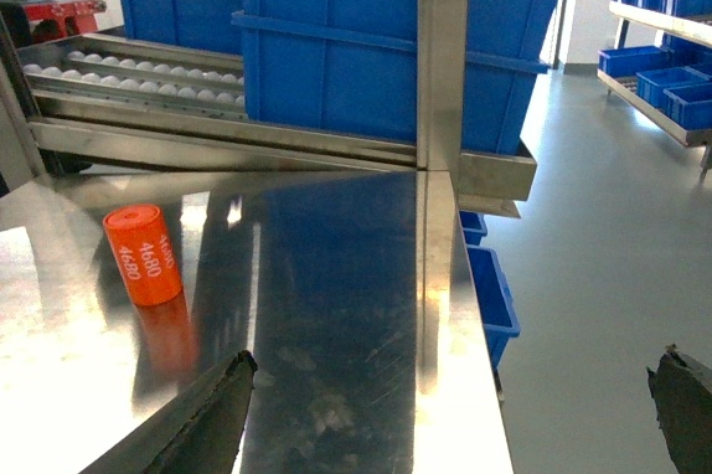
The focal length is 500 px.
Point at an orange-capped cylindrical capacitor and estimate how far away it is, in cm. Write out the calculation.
Pixel: (137, 230)
Edges: (128, 206), (160, 303)
Apparent size = sqrt((160 - 128)^2 + (303 - 206)^2) = 102 px
True size: about 9.2 cm
Distance from the camera = focal length * true size / apparent size = 500 * 9.2 / 102 = 45.1 cm
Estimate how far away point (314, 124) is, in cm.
82.4
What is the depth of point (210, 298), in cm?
47.5
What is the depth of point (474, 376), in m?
0.388
